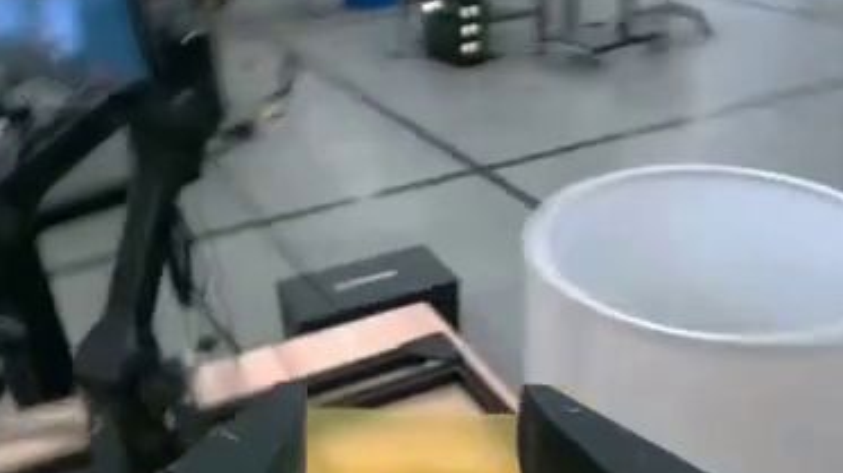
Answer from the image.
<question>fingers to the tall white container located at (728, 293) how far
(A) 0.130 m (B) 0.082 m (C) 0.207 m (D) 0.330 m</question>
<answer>(D) 0.330 m</answer>
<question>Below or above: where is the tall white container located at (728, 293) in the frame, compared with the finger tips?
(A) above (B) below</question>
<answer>(A) above</answer>
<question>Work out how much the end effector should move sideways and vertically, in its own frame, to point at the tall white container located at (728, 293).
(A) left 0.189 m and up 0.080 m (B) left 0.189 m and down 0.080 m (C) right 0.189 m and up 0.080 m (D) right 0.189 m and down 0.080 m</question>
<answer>(D) right 0.189 m and down 0.080 m</answer>
